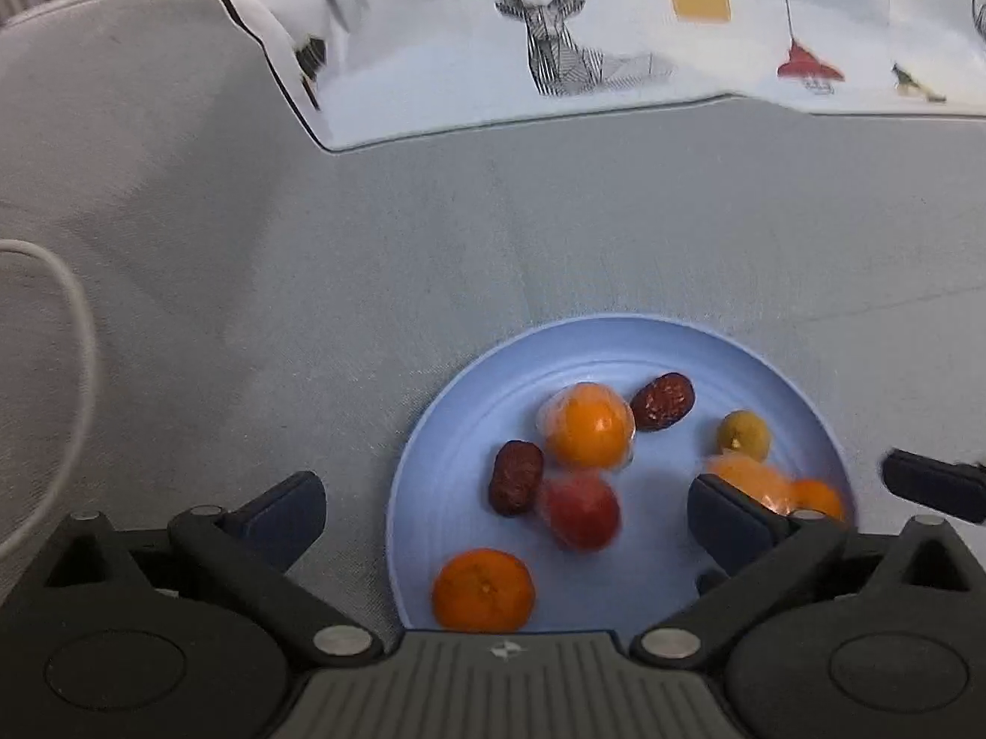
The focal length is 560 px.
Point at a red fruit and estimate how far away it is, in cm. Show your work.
Pixel: (578, 504)
Endpoints: (570, 474), (589, 550)
Apparent size = √((589 − 570)² + (550 − 474)²) = 78 px
True size ≈ 3.0 cm
Distance = focal length × true size ÷ apparent size = 560 × 3.0 ÷ 78 = 21.5 cm
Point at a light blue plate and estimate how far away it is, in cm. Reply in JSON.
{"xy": [641, 578], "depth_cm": 20.9}
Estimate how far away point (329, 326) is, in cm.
27.8
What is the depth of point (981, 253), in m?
0.310
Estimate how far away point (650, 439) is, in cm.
24.3
